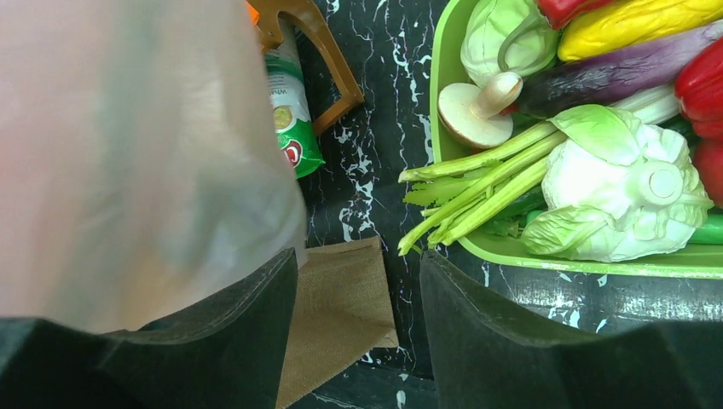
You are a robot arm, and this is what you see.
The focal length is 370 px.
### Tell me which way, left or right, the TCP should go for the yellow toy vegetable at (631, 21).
right

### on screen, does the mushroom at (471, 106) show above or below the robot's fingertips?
above

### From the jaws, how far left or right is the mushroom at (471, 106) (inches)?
4.3 inches right

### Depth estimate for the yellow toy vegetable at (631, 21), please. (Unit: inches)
approx. 11.2 inches

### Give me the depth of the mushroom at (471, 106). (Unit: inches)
approx. 13.9 inches

